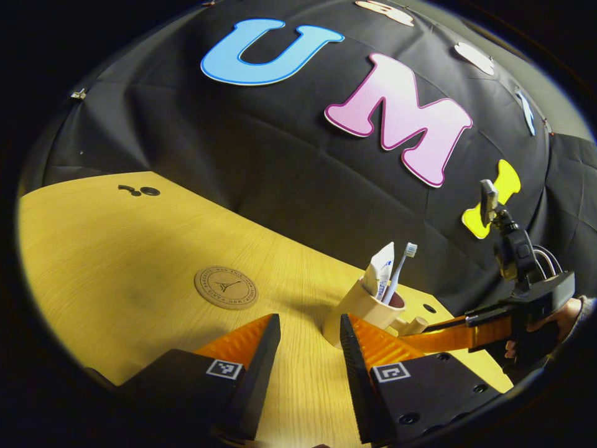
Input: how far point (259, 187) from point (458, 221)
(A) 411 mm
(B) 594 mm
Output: B
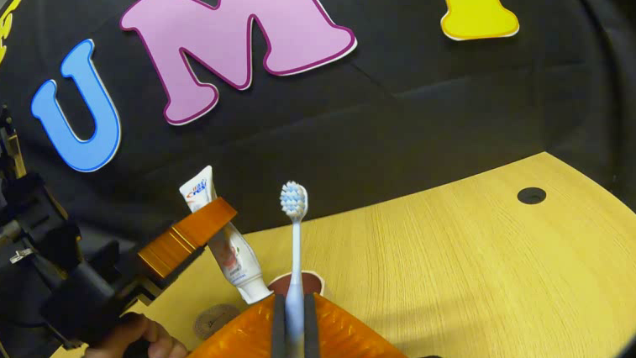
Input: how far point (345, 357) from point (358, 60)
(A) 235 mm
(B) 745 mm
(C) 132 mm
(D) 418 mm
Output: D
